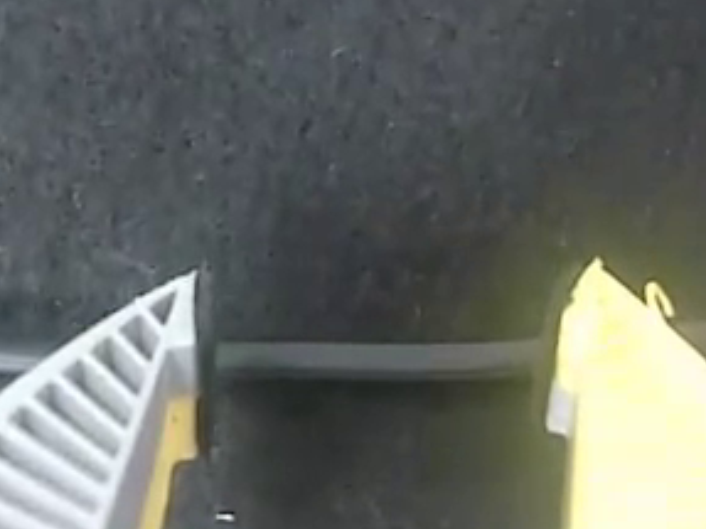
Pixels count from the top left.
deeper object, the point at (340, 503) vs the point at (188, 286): The point at (340, 503).
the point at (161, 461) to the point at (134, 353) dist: 0.011 metres.
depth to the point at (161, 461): 0.107 metres.
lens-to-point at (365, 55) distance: 0.142 metres.
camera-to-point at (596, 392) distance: 0.107 metres.
